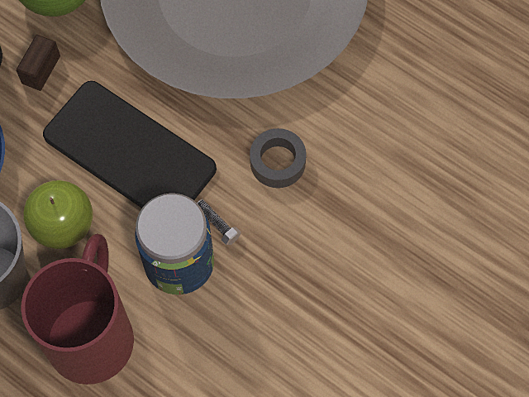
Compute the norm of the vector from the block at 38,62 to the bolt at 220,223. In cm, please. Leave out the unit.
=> 22.7
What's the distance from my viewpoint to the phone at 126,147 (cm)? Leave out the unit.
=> 108.0
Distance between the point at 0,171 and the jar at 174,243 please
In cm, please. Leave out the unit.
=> 19.8
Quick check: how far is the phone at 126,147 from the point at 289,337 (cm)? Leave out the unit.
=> 22.9
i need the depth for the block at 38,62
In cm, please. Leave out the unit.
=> 108.8
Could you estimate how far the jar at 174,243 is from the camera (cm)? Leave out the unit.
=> 95.2
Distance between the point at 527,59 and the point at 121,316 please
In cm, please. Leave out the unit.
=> 46.3
